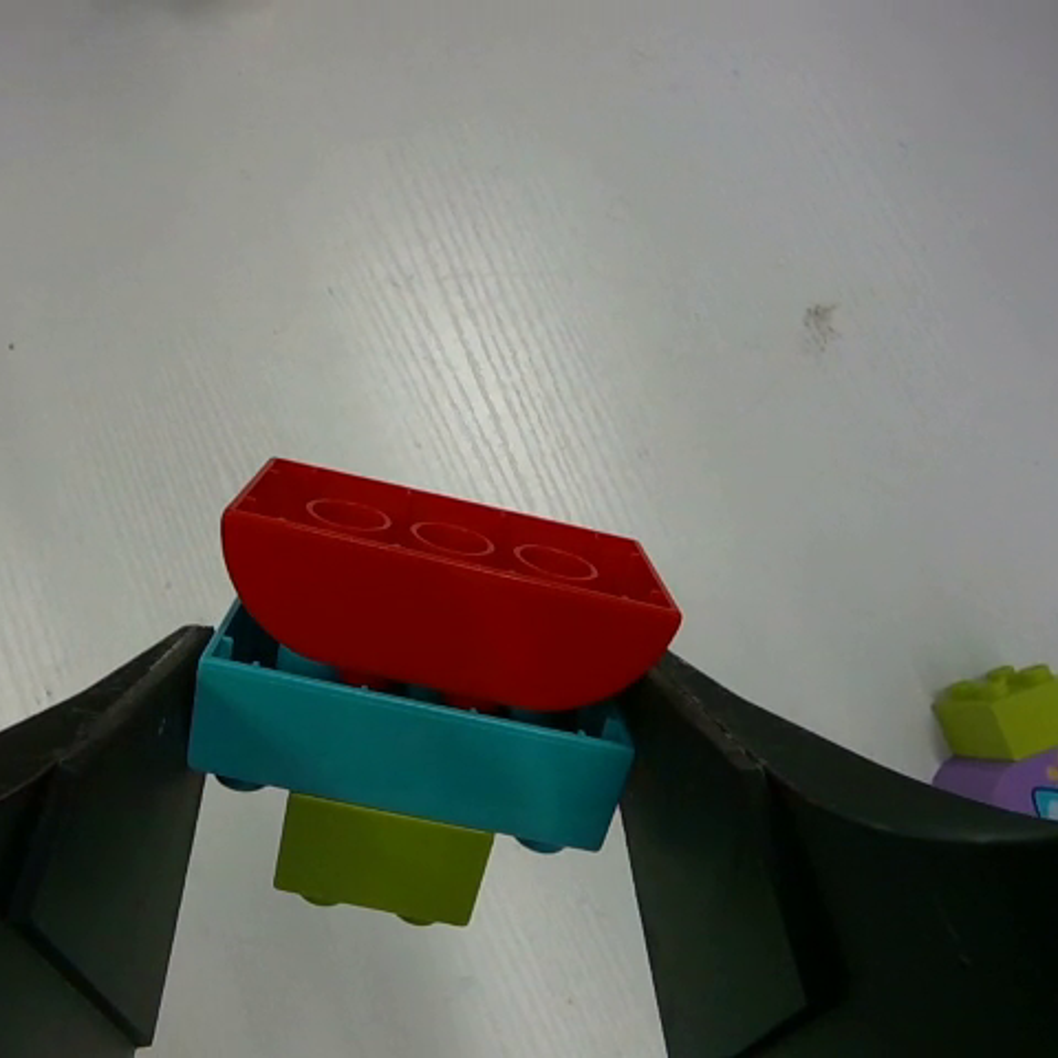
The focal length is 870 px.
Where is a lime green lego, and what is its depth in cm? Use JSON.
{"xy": [411, 869], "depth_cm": 13.4}
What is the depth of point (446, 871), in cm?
13.3
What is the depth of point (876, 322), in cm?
33.3
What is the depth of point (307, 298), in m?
0.328
